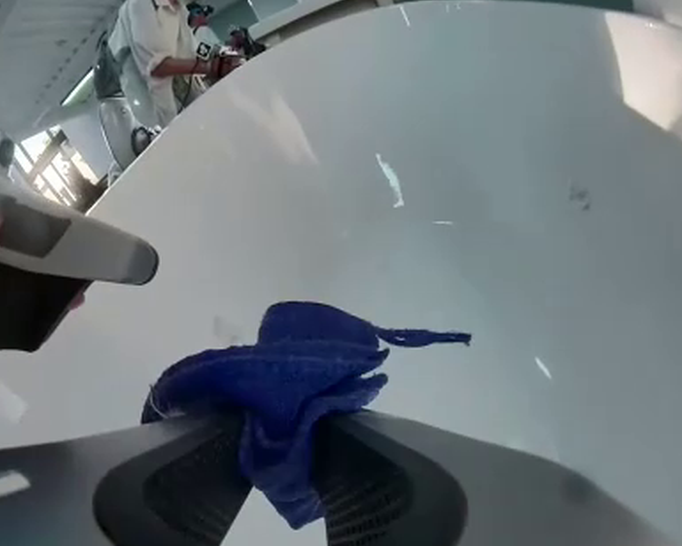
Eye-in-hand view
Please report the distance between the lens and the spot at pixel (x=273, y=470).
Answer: 3.5 inches
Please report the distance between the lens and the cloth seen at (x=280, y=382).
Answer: 3.8 inches
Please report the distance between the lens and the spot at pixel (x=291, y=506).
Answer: 3.9 inches
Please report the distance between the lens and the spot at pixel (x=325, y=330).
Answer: 4.5 inches
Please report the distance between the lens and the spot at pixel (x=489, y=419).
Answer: 14.2 inches
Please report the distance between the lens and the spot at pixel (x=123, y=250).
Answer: 4.3 inches
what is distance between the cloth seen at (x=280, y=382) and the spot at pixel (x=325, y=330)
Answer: 1.2 inches
